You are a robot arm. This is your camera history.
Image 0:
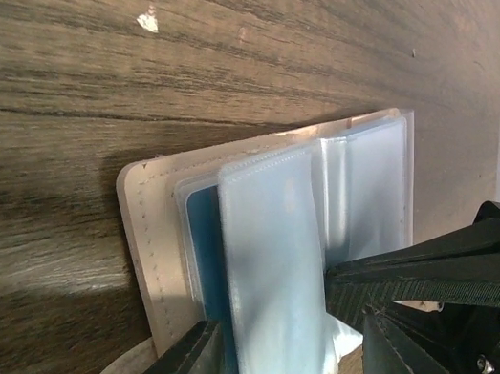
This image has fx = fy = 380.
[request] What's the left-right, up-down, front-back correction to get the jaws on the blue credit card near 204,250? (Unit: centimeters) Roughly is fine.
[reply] Should be 2 cm to the left, 2 cm up and 1 cm forward.
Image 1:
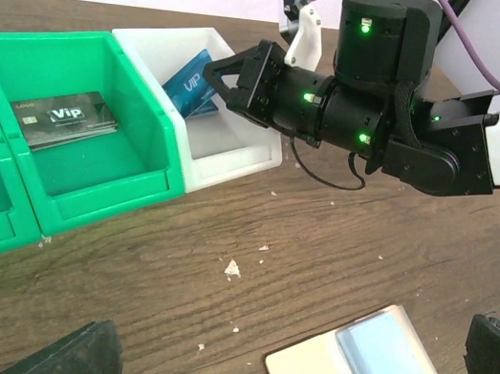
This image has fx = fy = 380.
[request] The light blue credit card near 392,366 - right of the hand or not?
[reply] Yes.
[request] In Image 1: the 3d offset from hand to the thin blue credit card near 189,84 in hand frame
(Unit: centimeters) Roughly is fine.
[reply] 11 cm to the left, 2 cm up and 35 cm forward in the gripper frame.
